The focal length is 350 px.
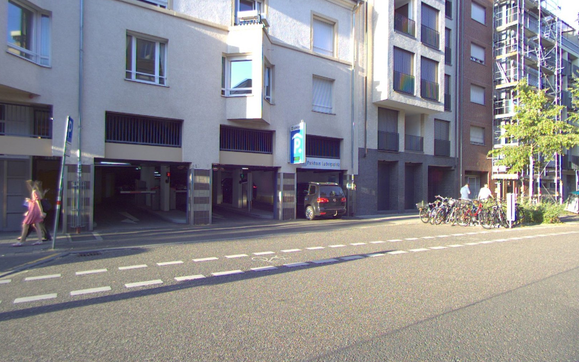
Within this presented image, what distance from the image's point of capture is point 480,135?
994 inches

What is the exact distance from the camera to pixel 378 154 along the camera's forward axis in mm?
18920

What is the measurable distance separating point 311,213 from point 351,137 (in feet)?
15.5

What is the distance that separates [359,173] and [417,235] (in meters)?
7.76

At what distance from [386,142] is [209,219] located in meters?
10.8

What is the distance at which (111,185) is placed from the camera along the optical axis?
36.7m

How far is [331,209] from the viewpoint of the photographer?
1521cm

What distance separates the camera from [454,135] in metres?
23.1

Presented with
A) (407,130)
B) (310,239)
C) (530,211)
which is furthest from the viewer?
(407,130)

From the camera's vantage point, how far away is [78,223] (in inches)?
428

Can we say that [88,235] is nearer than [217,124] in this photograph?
Yes

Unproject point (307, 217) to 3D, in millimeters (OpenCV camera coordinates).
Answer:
(780, 1542, 15530)

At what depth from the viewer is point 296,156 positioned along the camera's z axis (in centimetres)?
1492

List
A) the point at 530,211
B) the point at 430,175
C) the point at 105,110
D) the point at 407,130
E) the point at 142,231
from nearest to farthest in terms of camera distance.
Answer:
the point at 142,231 < the point at 105,110 < the point at 530,211 < the point at 407,130 < the point at 430,175

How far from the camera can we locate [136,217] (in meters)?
14.4

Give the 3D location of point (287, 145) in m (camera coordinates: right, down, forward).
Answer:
(-0.07, -1.50, 15.32)

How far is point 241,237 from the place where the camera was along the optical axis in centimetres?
1004

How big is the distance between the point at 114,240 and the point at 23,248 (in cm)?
195

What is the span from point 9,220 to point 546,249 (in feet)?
49.8

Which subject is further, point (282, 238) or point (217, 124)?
point (217, 124)

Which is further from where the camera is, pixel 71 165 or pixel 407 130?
pixel 407 130

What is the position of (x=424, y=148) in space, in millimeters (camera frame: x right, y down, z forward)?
(8191, -1878, 21297)

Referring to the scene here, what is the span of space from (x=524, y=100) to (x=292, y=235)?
14244 millimetres
